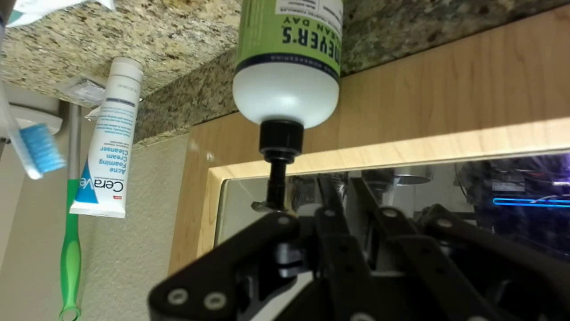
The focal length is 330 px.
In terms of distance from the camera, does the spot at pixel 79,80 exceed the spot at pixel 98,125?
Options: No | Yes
Yes
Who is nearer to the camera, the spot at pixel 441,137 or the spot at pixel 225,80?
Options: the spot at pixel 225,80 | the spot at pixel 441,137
the spot at pixel 441,137
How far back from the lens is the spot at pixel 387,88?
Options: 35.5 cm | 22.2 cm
22.2 cm
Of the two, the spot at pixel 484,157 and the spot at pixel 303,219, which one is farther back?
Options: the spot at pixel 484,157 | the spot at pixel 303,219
the spot at pixel 484,157
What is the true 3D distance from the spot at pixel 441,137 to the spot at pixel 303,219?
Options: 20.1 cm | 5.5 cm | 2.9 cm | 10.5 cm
10.5 cm
